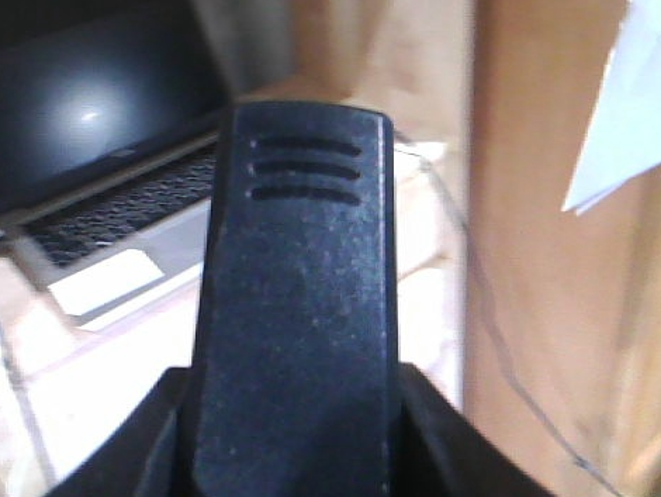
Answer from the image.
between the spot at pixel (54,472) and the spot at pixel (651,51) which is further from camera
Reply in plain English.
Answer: It's the spot at pixel (54,472).
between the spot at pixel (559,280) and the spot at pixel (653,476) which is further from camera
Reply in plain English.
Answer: It's the spot at pixel (653,476).
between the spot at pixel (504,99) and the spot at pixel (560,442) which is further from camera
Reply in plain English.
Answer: It's the spot at pixel (560,442).
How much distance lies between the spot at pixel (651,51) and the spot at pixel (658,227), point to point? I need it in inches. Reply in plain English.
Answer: That's roughly 15.4 inches.
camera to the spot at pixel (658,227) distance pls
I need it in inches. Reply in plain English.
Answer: 31.6 inches.
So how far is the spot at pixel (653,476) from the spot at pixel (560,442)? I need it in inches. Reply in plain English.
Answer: They're about 11.1 inches apart.
